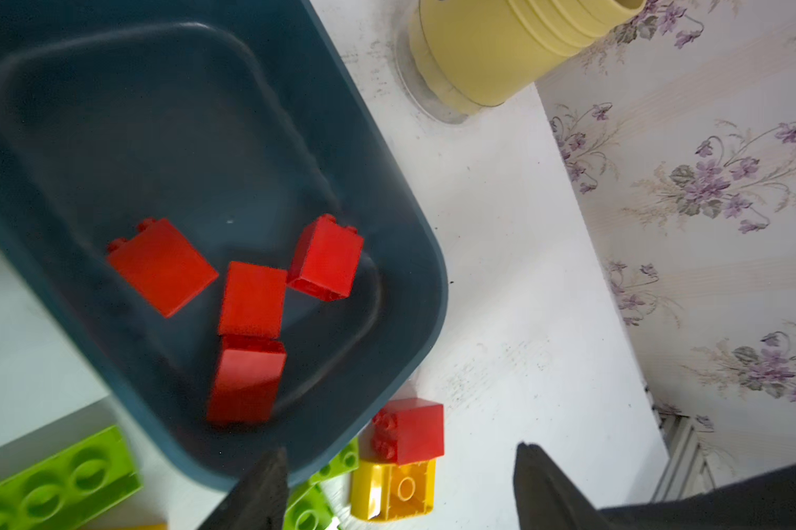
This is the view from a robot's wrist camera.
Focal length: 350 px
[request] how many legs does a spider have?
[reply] A spider has eight legs.
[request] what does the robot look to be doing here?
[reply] It seems to be sorting red toy blocks into a bin.
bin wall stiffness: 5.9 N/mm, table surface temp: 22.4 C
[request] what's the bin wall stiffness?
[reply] 5.9 N/mm
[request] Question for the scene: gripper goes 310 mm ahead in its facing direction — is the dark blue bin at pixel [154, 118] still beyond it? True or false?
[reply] False
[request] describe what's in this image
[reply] A wrist camera view of a white table with a dark blue bin holding red toy blocks, some green, yellow and red blocks beside it, a yellow cup-like object, and floral wallpaper at the side.
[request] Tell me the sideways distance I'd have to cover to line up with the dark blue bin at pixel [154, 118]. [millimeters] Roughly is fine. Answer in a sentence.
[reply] I need to move sideways to line up with the dark blue bin at pixel [154, 118], and the move is 140 mm to the left.
